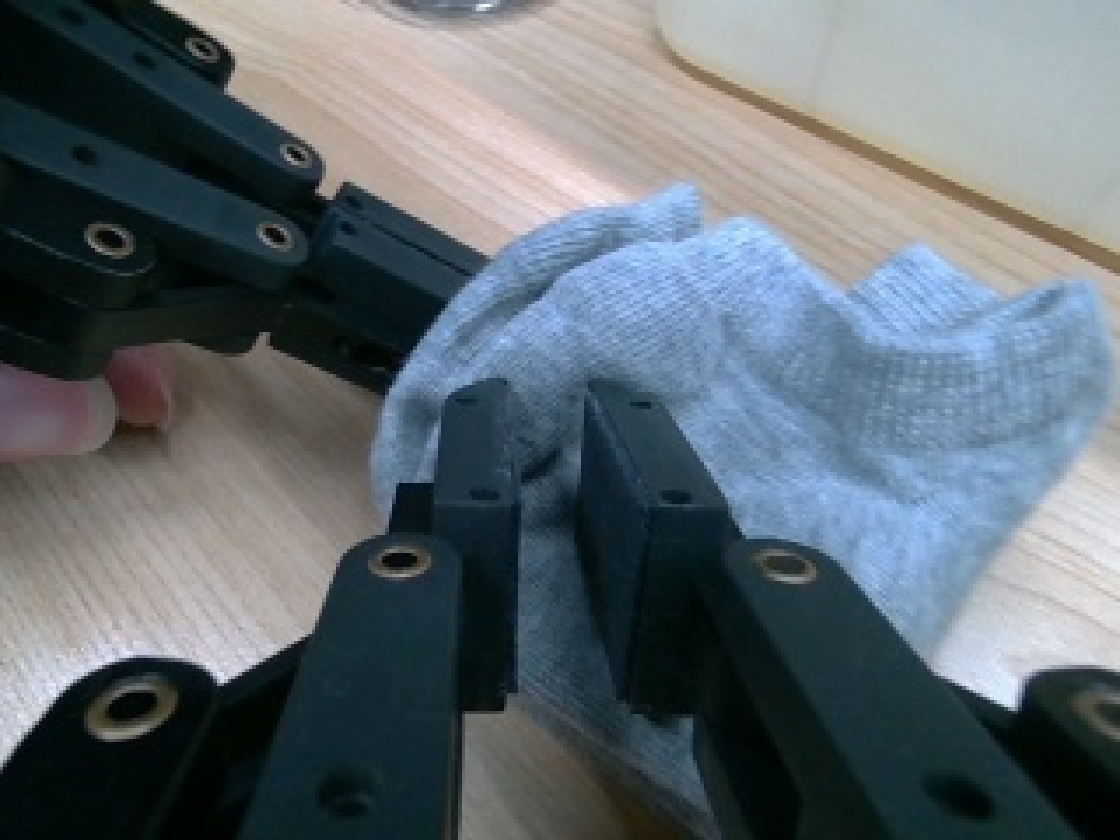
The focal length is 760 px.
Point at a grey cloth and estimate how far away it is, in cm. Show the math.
Position in the image: (887, 407)
Edges: (496, 261), (954, 607)
Span in pixels = √((954 − 496)² + (607 − 261)²) = 574 px
True span ≈ 6.8 cm
Distance = focal length × true span / span in pixels = 760 × 6.8 / 574 = 9.0 cm
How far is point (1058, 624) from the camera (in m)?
0.109
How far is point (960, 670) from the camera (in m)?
0.106
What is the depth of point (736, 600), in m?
0.063
